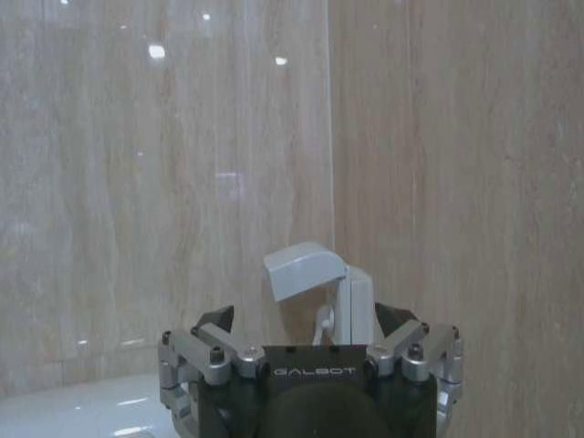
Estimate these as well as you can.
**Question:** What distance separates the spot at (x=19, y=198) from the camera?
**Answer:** 38.6 centimeters

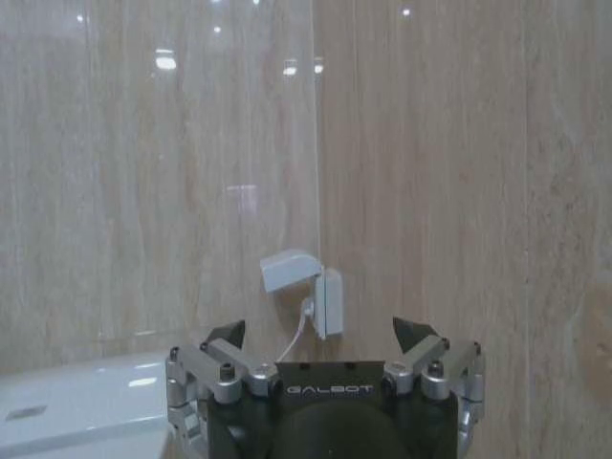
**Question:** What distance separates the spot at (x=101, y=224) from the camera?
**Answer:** 55.0 centimeters

